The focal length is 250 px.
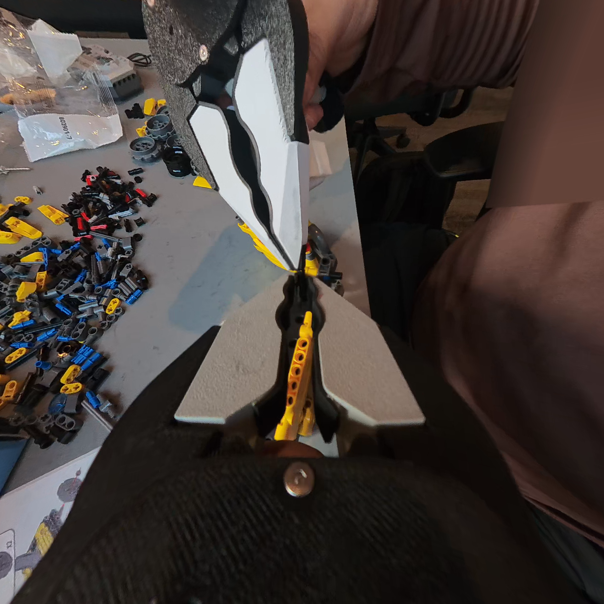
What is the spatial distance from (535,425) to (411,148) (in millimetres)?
1533

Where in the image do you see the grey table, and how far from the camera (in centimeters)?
(196,287), 24.7 centimeters

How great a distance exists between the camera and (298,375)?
0.135m

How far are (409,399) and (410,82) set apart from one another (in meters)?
0.283

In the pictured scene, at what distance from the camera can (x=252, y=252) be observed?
266 mm

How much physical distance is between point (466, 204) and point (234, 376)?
57.51 inches

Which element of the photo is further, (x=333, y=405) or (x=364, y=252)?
(x=364, y=252)

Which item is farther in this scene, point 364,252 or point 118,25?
point 118,25

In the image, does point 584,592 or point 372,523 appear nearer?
point 372,523

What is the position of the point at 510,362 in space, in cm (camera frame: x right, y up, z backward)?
(16.5, -4.8, -20.1)

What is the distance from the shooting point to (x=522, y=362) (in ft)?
0.636

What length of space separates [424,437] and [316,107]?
0.661 feet

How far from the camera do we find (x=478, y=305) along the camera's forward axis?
227 mm

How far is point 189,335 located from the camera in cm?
22.6

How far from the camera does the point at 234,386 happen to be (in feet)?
0.238

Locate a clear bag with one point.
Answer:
(55,98)

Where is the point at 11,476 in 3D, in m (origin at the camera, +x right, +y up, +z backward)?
(-0.203, -0.122, -0.177)

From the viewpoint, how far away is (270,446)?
0.320 feet

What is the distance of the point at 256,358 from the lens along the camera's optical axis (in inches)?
3.21
